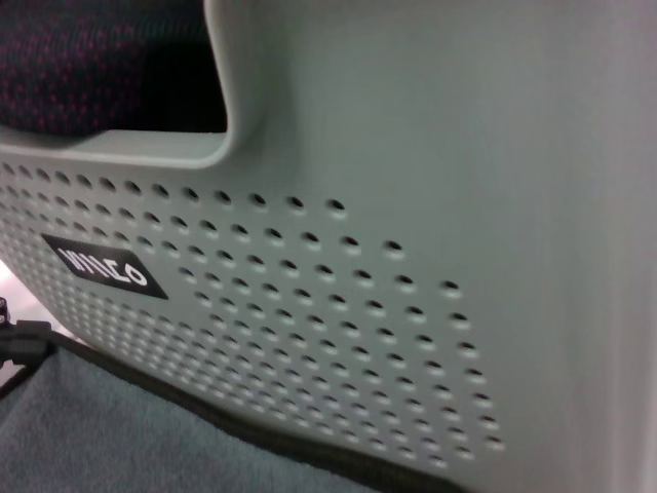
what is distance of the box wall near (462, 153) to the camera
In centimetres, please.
10.6
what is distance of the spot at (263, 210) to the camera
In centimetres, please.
14.6
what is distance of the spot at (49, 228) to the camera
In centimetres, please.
22.0
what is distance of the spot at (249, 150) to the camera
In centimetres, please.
13.0
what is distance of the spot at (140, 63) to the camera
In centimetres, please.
14.4
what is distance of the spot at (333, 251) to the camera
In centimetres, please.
14.6
